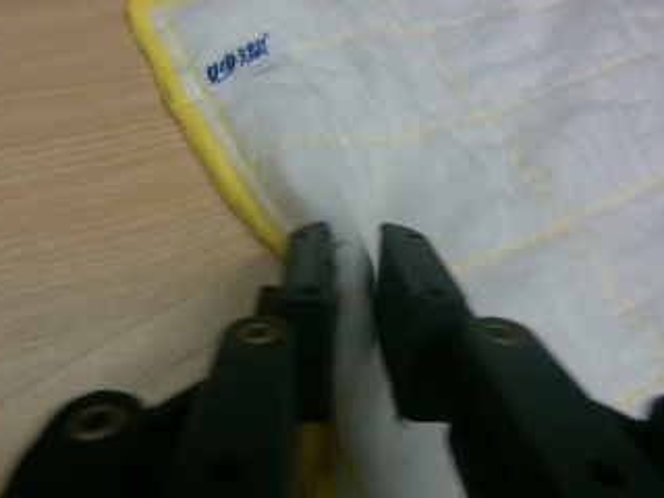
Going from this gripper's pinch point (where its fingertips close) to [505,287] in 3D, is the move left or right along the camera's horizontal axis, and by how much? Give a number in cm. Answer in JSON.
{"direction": "right", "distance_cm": 3.6}

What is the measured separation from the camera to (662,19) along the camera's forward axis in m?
0.201

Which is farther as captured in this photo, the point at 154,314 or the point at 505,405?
the point at 154,314

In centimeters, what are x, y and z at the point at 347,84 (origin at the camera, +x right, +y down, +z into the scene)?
(0.5, -5.4, 14.9)

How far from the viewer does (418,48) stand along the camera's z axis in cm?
16.9

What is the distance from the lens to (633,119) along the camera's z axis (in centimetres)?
16.4

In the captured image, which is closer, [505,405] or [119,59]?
[505,405]

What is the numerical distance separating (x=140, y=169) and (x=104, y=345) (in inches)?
2.02

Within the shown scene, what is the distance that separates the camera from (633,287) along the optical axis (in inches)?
5.01

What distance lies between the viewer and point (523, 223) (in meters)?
0.134

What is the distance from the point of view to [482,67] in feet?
0.553

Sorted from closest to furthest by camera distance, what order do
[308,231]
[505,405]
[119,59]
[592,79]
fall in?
[505,405] → [308,231] → [119,59] → [592,79]

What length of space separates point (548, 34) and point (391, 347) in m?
0.164

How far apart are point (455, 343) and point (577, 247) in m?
0.080

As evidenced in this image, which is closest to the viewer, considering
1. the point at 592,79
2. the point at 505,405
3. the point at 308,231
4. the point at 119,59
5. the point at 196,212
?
the point at 505,405

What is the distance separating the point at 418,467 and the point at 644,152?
5.36 inches

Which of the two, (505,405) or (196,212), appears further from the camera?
(196,212)

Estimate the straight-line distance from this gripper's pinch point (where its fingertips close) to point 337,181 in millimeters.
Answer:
25

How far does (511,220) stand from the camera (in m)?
0.133

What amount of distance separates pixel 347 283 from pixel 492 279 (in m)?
0.036

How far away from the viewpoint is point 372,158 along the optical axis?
12.8 centimetres

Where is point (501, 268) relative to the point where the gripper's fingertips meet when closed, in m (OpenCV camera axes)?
(0.037, -0.003, 0.000)

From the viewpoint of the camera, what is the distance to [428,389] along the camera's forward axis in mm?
78

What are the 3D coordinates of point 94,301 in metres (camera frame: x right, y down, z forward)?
(-0.056, 0.013, 0.104)

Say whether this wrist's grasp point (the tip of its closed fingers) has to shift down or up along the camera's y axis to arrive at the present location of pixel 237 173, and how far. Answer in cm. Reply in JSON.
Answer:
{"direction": "up", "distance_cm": 2.7}

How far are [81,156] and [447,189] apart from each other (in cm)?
10.3

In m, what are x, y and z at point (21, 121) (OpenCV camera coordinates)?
(-0.091, -0.037, 0.127)
